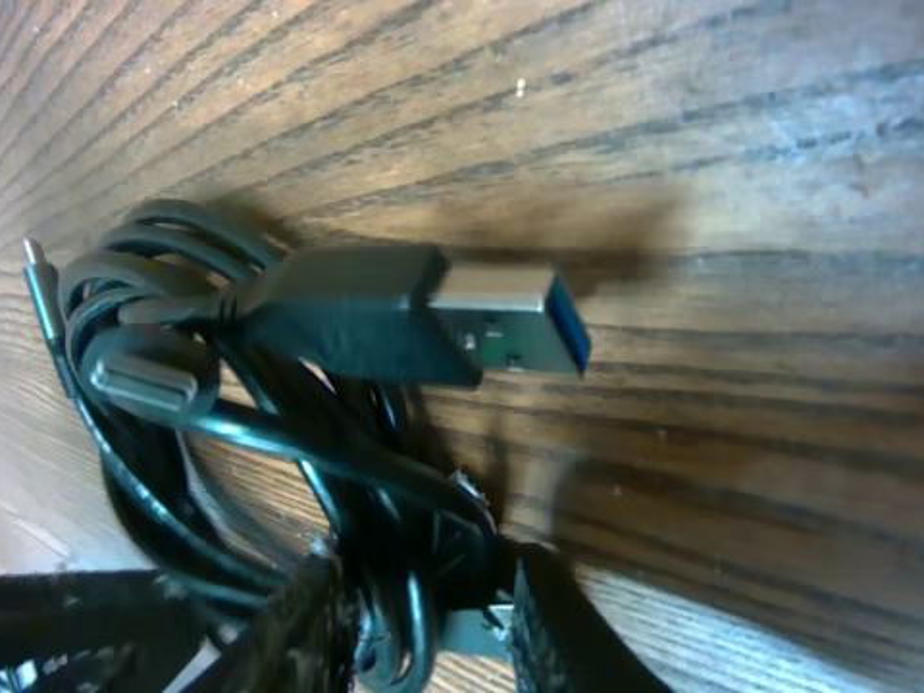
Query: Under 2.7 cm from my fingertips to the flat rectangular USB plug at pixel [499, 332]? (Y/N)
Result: N
